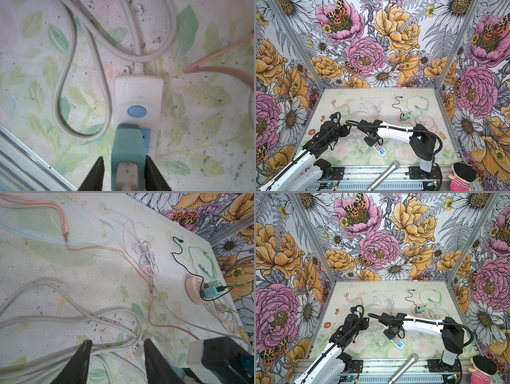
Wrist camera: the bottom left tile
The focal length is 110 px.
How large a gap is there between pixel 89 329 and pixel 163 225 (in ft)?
1.67

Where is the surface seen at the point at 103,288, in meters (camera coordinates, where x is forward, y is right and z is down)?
(0.251, -0.058, 0.000)

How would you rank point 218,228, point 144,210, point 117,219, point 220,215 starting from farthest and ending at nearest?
point 218,228
point 220,215
point 144,210
point 117,219

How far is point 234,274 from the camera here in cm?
68.3

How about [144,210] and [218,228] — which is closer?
[144,210]

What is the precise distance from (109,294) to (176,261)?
336 mm

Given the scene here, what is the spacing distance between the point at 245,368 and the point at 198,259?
555mm

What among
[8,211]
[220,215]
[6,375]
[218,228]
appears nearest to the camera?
[6,375]

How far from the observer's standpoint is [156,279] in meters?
0.36

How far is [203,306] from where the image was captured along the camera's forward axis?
448 mm

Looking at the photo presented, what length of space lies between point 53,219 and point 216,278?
0.74 m

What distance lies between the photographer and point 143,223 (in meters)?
0.43

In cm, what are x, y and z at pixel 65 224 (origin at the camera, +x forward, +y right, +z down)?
(23.5, -14.6, -13.9)

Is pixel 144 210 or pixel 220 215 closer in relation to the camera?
pixel 144 210

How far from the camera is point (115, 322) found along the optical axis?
0.797ft

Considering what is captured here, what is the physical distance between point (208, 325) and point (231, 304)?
0.28 metres

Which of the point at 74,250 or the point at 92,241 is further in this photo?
the point at 92,241

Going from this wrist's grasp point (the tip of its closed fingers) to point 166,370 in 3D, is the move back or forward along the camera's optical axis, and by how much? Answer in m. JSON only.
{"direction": "back", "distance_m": 0.029}

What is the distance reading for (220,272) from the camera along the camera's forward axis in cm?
66.2

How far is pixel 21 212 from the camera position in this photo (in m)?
0.21

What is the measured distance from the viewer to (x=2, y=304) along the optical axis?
152mm

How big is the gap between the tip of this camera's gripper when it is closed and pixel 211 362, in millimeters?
93

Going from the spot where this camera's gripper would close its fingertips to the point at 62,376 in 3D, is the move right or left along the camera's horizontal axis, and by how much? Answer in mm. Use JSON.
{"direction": "left", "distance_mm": 27}

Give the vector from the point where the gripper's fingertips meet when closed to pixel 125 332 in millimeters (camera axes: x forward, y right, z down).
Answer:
(153, 3, 45)

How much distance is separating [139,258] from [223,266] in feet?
2.24

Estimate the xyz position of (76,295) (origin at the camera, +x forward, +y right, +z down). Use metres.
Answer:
(0.216, -0.106, 0.013)

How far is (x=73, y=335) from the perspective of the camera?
0.631 feet
